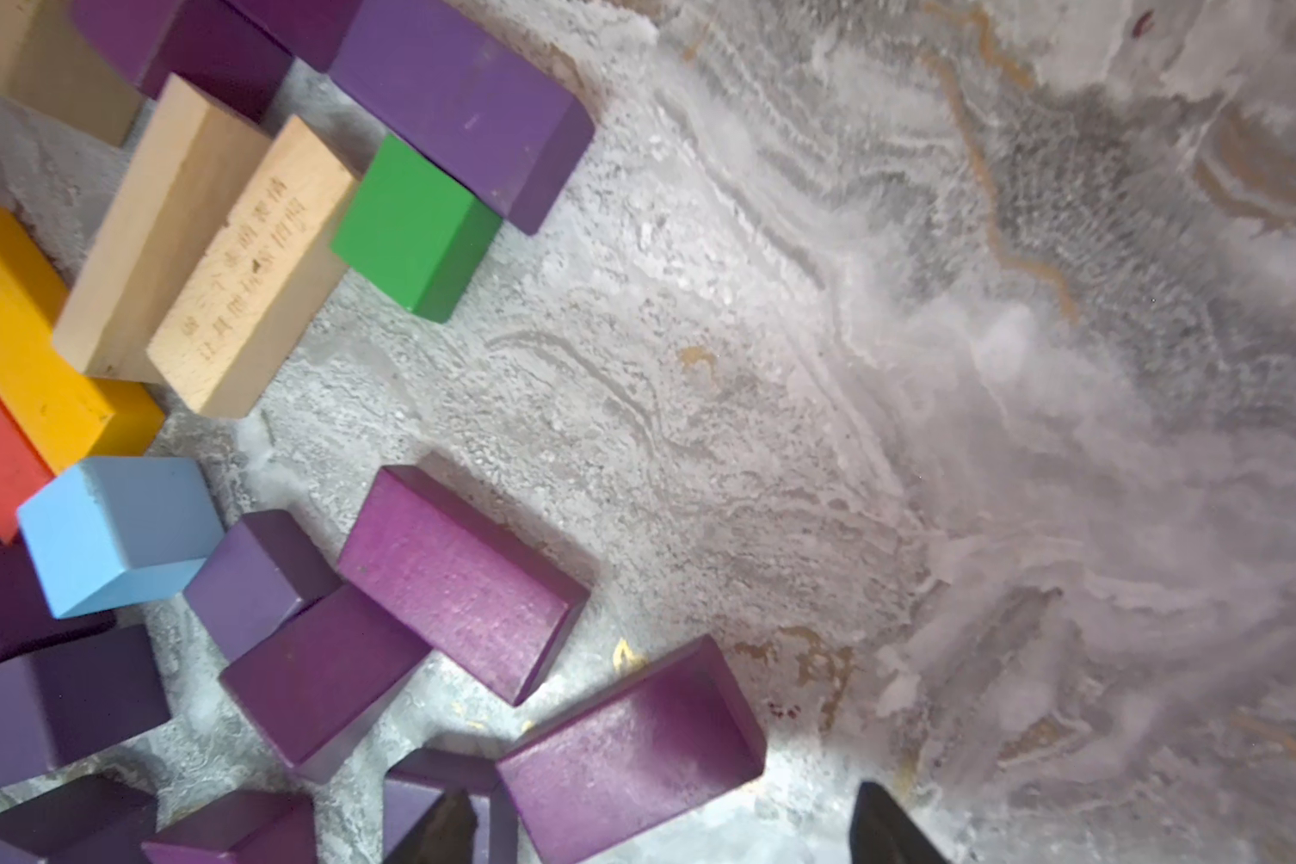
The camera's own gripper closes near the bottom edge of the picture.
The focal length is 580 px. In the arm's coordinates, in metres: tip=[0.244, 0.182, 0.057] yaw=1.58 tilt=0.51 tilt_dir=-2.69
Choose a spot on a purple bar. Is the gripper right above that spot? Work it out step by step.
Purple bar: at (661, 744)
Spot straight below the gripper: (691, 732)
Offset right in the picture ≈ -0.007 m
Offset up in the picture ≈ -0.004 m
Picture right, in the arm's axes = (cos(yaw), sin(yaw)) = (cos(1.58), sin(1.58)) = (-0.009, 1.000)
Picture up, in the arm's axes = (-sin(yaw), cos(yaw)) = (-1.000, -0.009)
Move = offset right × picture right + offset up × picture up = -0.007 × (-0.009, 1.000) + (-0.004) × (-1.000, -0.009) = (0.004, -0.007) m
New position = tip + move = (0.244, 0.182) + (0.004, -0.007) = (0.248, 0.175) m
Distance to move = √(0.004² + (-0.007)²) = 0.008 m
Lined up (within 0.02 m)? 0.008 < 0.02, so yes
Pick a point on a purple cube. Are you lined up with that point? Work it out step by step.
Purple cube: at (431, 558)
Spot straight below the gripper: (691, 732)
Offset right in the picture ≈ -0.065 m
Offset up in the picture ≈ 0.034 m
Picture right, in the arm's axes = (cos(yaw), sin(yaw)) = (cos(1.58), sin(1.58)) = (-0.009, 1.000)
Picture up, in the arm's axes = (-sin(yaw), cos(yaw)) = (-1.000, -0.009)
Move = offset right × picture right + offset up × picture up = -0.065 × (-0.009, 1.000) + 0.034 × (-1.000, -0.009) = (-0.033, -0.065) m
New position = tip + move = (0.244, 0.182) + (-0.033, -0.065) = (0.211, 0.117) m
Distance to move = √((-0.033)² + (-0.065)²) = 0.073 m
Lined up (within 0.02 m)? 0.073 ≥ 0.02, so no
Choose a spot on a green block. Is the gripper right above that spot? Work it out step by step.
Green block: at (414, 235)
Spot straight below the gripper: (691, 732)
Offset right in the picture ≈ -0.068 m
Offset up in the picture ≈ 0.106 m
Picture right, in the arm's axes = (cos(yaw), sin(yaw)) = (cos(1.58), sin(1.58)) = (-0.009, 1.000)
Picture up, in the arm's axes = (-sin(yaw), cos(yaw)) = (-1.000, -0.009)
Move = offset right × picture right + offset up × picture up = -0.068 × (-0.009, 1.000) + 0.106 × (-1.000, -0.009) = (-0.105, -0.069) m
New position = tip + move = (0.244, 0.182) + (-0.105, -0.069) = (0.139, 0.113) m
Distance to move = √((-0.105)² + (-0.069)²) = 0.126 m
Lined up (within 0.02 m)? 0.126 ≥ 0.02, so no
